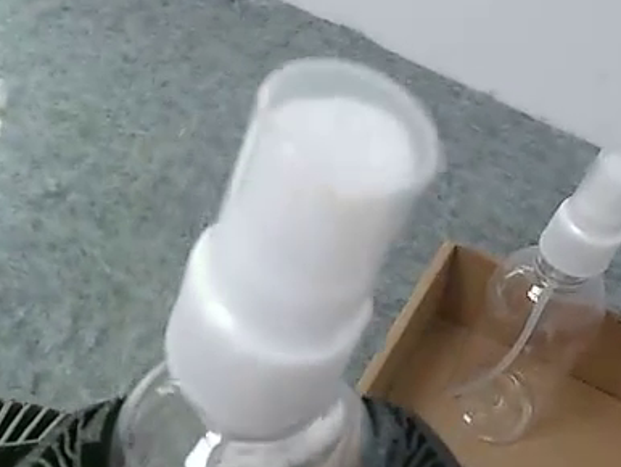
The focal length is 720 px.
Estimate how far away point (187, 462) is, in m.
0.108
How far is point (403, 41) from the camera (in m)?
0.478
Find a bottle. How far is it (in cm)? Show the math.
Pixel: (541, 316)
Edge pixels: (504, 263), (599, 326)
Apparent span = √((599 − 504)² + (326 − 263)²) = 114 px
Physical span ≈ 3.8 cm
Depth = focal length × physical span ÷ apparent span = 720 × 3.8 ÷ 114 = 24.0 cm
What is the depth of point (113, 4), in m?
0.503
